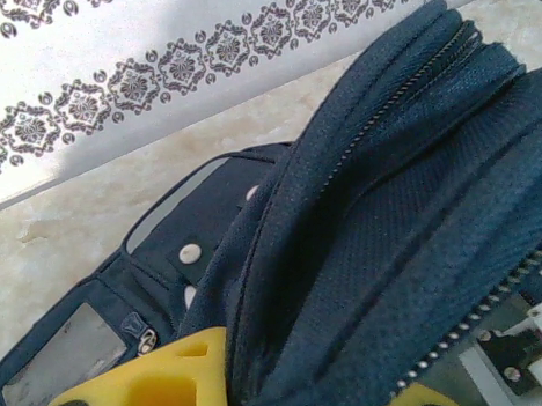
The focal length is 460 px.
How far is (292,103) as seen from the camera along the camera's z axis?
56.6cm

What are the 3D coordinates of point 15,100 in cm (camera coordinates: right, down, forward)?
(-25.8, -10.4, 44.3)

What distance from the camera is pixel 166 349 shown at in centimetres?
8.1

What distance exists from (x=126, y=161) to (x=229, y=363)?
48.6cm

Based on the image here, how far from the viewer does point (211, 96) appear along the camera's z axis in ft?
1.845

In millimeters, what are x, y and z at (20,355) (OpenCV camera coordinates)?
(-203, 124, 359)

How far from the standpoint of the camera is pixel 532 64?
57.2 cm

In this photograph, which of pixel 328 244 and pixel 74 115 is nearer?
pixel 328 244

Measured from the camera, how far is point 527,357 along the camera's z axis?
197mm

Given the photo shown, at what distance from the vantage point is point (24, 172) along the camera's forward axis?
0.498 metres

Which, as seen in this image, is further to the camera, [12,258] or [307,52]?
[307,52]

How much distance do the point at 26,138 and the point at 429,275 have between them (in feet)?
1.674

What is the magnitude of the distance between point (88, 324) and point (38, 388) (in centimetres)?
5.8

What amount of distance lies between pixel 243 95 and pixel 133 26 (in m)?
0.172

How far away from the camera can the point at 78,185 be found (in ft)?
1.669

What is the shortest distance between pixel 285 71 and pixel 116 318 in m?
0.382

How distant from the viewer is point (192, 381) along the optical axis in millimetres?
72

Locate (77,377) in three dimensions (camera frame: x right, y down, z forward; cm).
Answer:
(-14.8, 13.4, 34.4)

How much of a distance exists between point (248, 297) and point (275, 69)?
541mm

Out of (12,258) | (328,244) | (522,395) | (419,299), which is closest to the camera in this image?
(419,299)

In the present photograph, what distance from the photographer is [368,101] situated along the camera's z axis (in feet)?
0.242

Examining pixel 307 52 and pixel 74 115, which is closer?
pixel 74 115

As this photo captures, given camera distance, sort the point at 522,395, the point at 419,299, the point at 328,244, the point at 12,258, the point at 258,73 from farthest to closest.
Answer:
the point at 258,73 → the point at 12,258 → the point at 522,395 → the point at 328,244 → the point at 419,299
